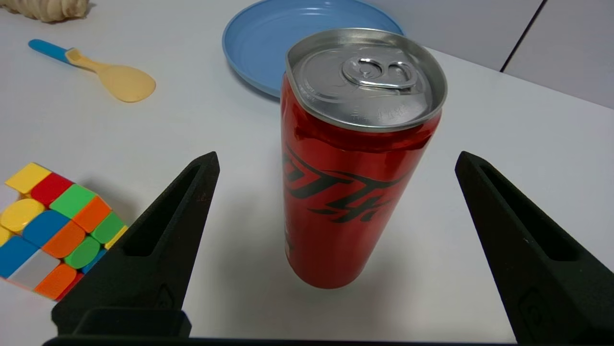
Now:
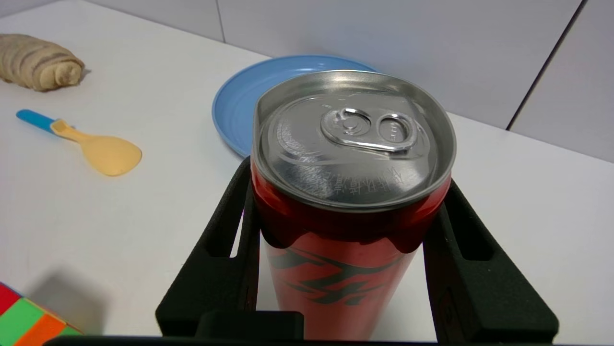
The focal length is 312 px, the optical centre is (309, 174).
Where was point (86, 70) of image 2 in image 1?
[91, 3]
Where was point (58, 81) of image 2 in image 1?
[65, 13]
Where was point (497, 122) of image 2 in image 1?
[491, 64]
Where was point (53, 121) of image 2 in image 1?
[66, 50]
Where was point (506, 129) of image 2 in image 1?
[500, 70]
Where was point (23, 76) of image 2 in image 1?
[30, 6]
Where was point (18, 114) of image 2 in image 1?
[30, 44]
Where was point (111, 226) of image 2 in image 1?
[133, 144]
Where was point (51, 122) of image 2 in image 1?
[64, 51]
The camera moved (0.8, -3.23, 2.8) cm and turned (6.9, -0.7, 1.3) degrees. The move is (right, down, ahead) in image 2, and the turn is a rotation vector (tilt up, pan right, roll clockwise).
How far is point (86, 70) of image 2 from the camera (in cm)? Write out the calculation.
Same point in image 1: (91, 3)
Lens distortion: small
Corrected for the turn = (91, 3) rotated by (-6.9, 0.7, -1.3) degrees = (105, 55)
Disparity in x = 105 - 86 = 19 px
Pixels from centre = 105 - 309 = -204 px
Depth = (focal length * move right - pixels from centre * move ahead) / disparity = (312 * 0.8 - (-204) * 2.8) / 19 = (249.6 - (-571.2)) / 19 = 820.8 / 19 = 43.2 cm
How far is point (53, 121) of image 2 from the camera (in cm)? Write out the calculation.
Same point in image 1: (66, 50)
Lens distortion: small
Corrected for the turn = (66, 50) rotated by (-6.9, 0.7, -1.3) degrees = (79, 98)
Disparity in x = 79 - 53 = 26 px
Pixels from centre = 79 - 309 = -230 px
Depth = (focal length * move right - pixels from centre * move ahead) / disparity = (312 * 0.8 - (-230) * 2.8) / 26 = (249.6 - (-644)) / 26 = 893.6 / 26 = 34.4 cm
